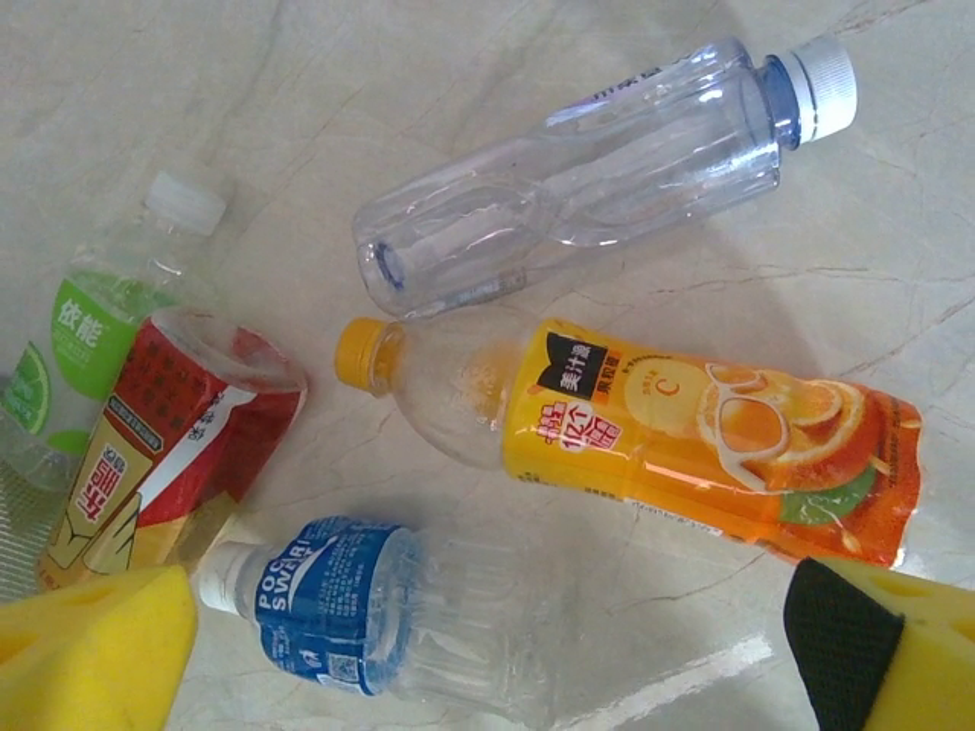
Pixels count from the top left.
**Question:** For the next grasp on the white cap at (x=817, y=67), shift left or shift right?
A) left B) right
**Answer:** B)

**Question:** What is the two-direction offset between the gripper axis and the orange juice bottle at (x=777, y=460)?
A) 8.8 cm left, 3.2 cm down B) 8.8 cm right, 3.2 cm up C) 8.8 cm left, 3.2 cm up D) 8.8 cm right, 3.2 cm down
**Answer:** D)

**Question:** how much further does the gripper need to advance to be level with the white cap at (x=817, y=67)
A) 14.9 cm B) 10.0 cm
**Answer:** A)

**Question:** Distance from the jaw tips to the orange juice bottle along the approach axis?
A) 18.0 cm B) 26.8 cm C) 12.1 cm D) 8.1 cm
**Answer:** D)

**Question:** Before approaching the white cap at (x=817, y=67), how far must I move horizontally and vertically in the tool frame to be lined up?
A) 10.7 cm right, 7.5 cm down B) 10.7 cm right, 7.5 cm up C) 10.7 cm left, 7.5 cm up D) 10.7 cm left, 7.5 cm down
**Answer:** B)

